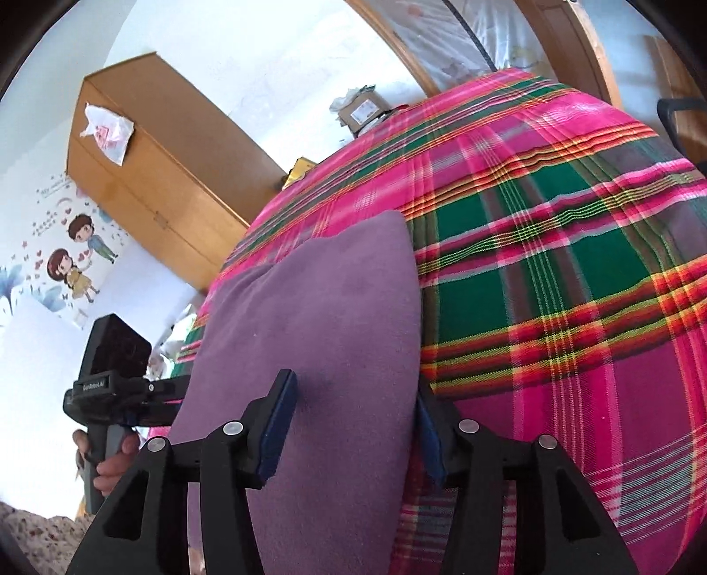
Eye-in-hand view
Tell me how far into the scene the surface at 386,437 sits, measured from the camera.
9.3 centimeters
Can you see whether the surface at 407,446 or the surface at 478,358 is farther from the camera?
the surface at 478,358
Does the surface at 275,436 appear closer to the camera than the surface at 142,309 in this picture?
yes
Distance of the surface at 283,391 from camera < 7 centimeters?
no
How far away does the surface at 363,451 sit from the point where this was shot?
9.2 centimeters
